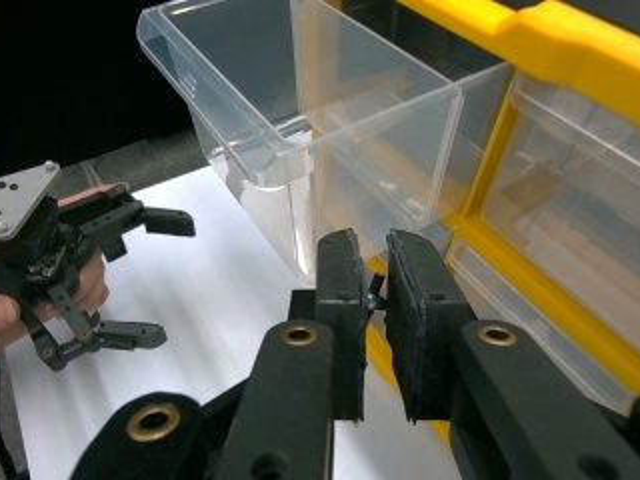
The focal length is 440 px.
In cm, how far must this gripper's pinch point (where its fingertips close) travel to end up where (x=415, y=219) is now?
9.2

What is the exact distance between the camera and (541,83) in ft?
0.477

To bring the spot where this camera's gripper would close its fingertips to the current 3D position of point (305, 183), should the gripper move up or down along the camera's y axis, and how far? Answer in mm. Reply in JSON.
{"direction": "up", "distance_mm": 24}

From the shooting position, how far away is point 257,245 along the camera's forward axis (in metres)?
0.478

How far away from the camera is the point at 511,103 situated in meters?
0.158

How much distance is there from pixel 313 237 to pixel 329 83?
0.102 meters

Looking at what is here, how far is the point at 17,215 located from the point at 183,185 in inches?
10.80

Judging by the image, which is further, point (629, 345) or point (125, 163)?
point (125, 163)

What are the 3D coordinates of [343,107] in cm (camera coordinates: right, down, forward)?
(1.2, -6.9, 22.5)

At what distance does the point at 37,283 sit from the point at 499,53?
0.307m

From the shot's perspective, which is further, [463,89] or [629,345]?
[629,345]

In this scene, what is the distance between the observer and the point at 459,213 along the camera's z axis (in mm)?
214

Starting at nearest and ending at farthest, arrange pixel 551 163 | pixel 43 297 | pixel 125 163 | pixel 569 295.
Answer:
pixel 551 163
pixel 569 295
pixel 43 297
pixel 125 163

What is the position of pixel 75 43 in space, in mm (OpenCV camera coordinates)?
(-641, -517, 1151)

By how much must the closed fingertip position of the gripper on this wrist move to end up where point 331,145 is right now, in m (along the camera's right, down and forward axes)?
(-0.009, -0.035, 0.017)

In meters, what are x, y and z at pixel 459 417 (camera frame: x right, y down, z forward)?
(0.024, 0.031, 0.074)

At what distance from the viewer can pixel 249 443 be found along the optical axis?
0.165 ft

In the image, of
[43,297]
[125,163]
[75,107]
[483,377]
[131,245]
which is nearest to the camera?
[483,377]

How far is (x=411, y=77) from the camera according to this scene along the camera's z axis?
17.0 cm

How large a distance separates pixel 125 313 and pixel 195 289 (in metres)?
0.068

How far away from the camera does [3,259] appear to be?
28.7 cm

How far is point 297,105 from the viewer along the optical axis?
0.871 feet

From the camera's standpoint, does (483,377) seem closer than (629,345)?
Yes

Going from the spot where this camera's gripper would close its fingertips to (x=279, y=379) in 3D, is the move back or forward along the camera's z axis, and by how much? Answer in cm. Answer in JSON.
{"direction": "back", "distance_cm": 5.1}

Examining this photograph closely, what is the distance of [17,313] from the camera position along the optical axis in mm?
271

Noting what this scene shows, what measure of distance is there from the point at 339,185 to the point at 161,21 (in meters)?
0.109

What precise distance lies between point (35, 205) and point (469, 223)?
262 mm
